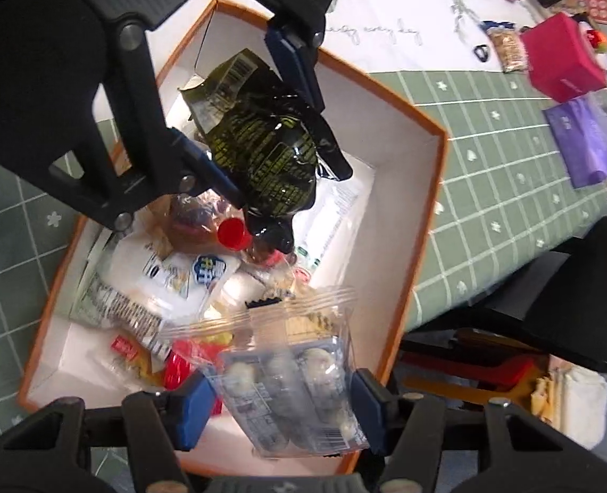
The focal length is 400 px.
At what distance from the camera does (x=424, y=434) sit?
0.074 metres

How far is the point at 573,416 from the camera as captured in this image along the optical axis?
26.17 inches

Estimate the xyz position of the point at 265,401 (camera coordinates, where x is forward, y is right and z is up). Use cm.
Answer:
(13.6, -1.4, -5.6)

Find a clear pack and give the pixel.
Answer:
(292,391)

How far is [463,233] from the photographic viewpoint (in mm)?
449

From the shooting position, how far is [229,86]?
0.187 m

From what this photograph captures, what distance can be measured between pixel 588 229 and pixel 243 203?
0.765 m

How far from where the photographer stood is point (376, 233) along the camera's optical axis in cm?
35.1

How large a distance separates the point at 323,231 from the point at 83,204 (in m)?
0.273

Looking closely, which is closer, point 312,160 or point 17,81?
point 17,81

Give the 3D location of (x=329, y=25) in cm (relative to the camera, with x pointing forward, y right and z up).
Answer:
(41.7, 3.2, 26.2)

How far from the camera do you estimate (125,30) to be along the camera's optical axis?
87 millimetres

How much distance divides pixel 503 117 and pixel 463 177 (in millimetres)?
162

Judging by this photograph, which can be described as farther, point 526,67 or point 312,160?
point 526,67

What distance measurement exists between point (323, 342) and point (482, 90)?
531 millimetres

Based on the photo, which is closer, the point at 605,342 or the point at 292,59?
the point at 292,59

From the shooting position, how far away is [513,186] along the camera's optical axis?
1.659 feet

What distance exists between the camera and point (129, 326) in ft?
0.778

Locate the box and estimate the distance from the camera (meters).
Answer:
(425, 221), 0.285 meters
